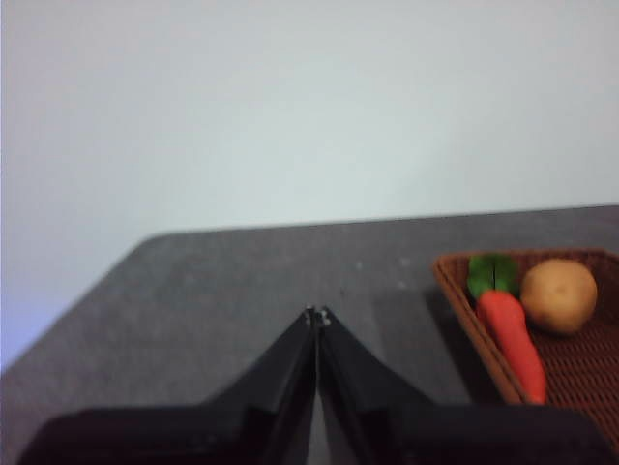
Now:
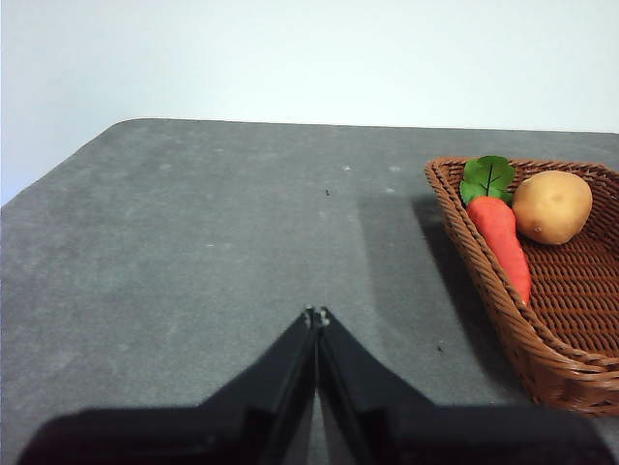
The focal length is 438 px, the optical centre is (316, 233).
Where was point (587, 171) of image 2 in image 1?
[588, 257]
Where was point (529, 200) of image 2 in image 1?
[535, 292]
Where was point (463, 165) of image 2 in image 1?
[467, 262]
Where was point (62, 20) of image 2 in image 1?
[95, 155]
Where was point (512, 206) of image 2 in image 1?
[519, 299]
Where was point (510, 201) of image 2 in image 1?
[517, 294]
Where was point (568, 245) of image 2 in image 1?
[582, 333]
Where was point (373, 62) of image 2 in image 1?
[375, 164]
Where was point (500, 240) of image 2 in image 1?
[510, 338]
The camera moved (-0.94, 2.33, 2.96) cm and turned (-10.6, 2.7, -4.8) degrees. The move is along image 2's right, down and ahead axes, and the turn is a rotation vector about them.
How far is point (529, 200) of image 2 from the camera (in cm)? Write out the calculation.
In image 1: (535, 292)
Lens distortion: small
Without the rotation = (535, 292) rotated by (10.6, -2.7, 4.8) degrees = (505, 227)
Disparity in y = 227 - 200 = 27 px
Pixels from centre = 227 - 233 = -6 px
Depth = (focal length * move down - pixels from centre * move ahead) / disparity = (438 * 2.33 - (-6) * 2.96) / 27 = (1020.54 - (-17.76)) / 27 = 1038.3 / 27 = 38.5 cm
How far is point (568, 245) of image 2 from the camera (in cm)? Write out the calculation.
In image 1: (582, 333)
Lens distortion: small
Without the rotation = (582, 333) rotated by (10.6, -2.7, 4.8) degrees = (542, 269)
Disparity in x = 542 - 568 = -26 px
Pixels from centre = 542 - 316 = 226 px
Depth = (focal length * move right - pixels from centre * move ahead) / disparity = (438 * (-0.94) - 226 * 2.96) / (-26) = (-411.72 - 668.96) / (-26) = -1080.68 / (-26) = 41.6 cm
